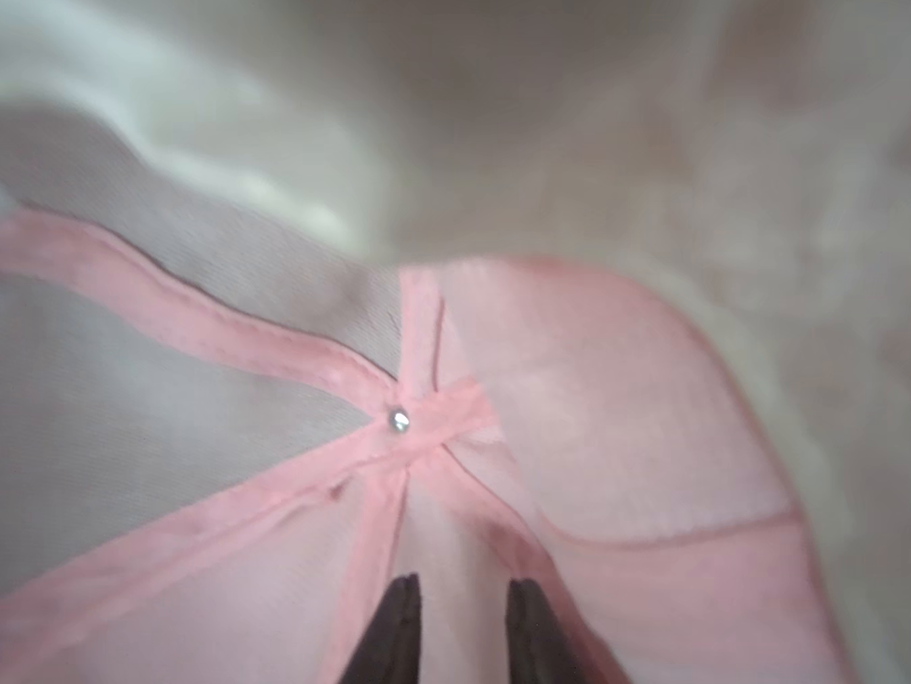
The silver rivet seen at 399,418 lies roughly 2 in from the fingertips.
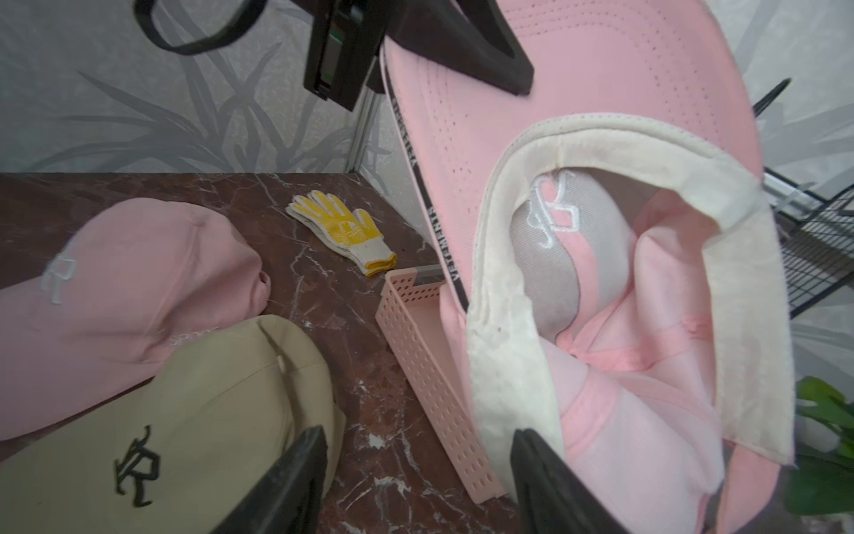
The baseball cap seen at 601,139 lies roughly 7 in from the fingertips.
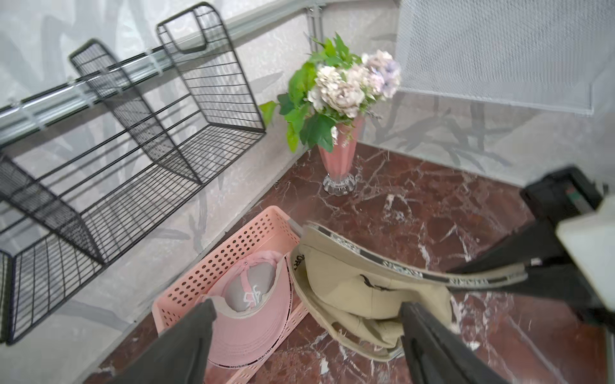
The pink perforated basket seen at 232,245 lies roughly 17 in from the fingertips.
